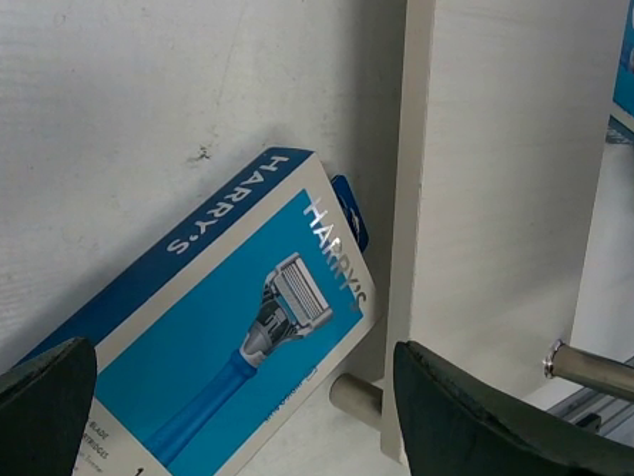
Tell me the distance between the camera and the spot at pixel (589, 207). Answer in a sentence. -> In this image, the depth of the spot at pixel (589, 207) is roughly 41.0 cm.
Depth estimate for the spot at pixel (321, 328), please. Answer in a sentence. -> Looking through the camera, the spot at pixel (321, 328) is about 29.3 cm away.
Taking 30 cm as the threshold, is the spot at pixel (197, 468) beyond it from the camera? Return a boolean. -> False
So how far away from us is the spot at pixel (70, 275) in this picture? Answer in a sentence. -> From where the picture was taken, the spot at pixel (70, 275) is about 23.2 cm away.
distance from camera to the spot at pixel (67, 432)? Answer in a sentence. -> From the viewpoint of this photo, the spot at pixel (67, 432) is 12.0 cm away.
Kindly provide the distance between the spot at pixel (507, 43) and the spot at pixel (321, 328). Answer in a sentence. -> From the spot at pixel (507, 43) to the spot at pixel (321, 328) it is 17.4 cm.
